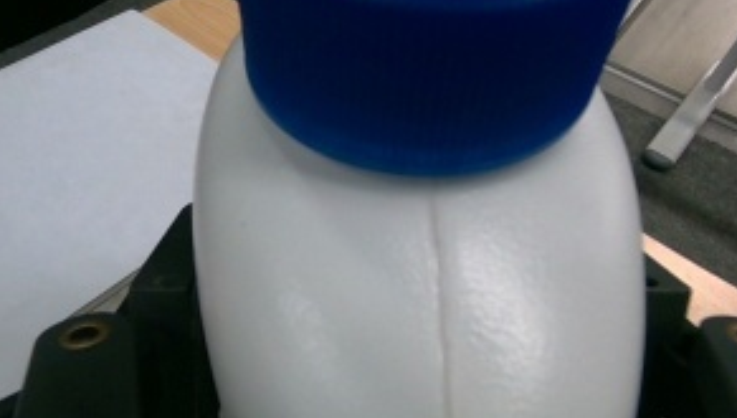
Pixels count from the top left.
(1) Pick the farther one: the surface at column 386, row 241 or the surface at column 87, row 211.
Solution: The surface at column 87, row 211.
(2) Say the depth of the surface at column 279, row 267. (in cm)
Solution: 6.6 centimeters.
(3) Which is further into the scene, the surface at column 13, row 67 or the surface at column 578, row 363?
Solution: The surface at column 13, row 67.
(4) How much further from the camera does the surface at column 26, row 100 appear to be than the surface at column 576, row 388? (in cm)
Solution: 29.4 centimeters.
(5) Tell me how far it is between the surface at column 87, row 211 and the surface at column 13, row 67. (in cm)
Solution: 15.5 centimeters.
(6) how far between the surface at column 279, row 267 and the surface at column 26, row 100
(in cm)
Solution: 37.7 centimeters.
